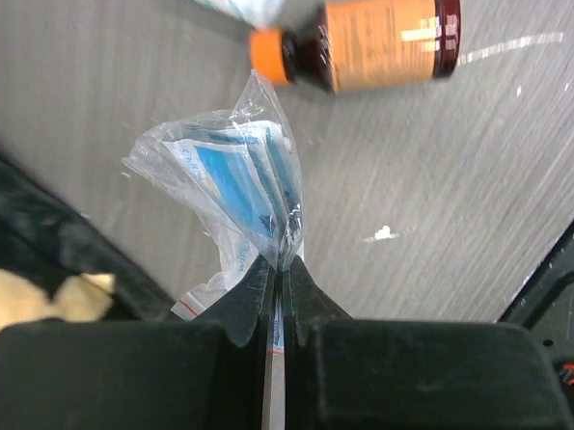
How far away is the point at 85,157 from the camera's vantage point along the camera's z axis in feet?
0.90

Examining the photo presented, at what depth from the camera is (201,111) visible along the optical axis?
24.6 centimetres

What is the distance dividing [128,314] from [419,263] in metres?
0.22

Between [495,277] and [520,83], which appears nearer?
[520,83]

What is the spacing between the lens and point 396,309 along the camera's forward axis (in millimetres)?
278

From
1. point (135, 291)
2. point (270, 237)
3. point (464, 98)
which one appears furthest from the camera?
point (135, 291)

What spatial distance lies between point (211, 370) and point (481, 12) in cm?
22.9

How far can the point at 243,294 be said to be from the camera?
9.7cm

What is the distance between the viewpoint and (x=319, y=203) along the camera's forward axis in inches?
10.08

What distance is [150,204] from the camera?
0.28m

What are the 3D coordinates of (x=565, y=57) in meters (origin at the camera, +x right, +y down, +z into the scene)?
(0.147, -0.083, 0.199)

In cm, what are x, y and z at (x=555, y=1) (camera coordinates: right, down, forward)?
(13.5, -10.8, 19.1)

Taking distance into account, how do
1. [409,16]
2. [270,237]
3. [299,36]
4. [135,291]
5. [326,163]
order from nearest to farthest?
1. [270,237]
2. [409,16]
3. [299,36]
4. [326,163]
5. [135,291]

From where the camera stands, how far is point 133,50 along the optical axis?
0.24m

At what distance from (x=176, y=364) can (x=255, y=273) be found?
0.273ft

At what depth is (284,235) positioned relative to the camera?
0.431 feet

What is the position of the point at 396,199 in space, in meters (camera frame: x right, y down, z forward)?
(0.070, -0.010, 0.245)

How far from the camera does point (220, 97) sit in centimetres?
24.0

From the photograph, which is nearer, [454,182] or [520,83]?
[520,83]

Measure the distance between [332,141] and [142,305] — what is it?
0.641 feet

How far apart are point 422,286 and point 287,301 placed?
0.20 meters

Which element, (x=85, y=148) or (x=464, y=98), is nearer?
(x=464, y=98)

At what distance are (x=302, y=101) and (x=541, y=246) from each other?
177 mm
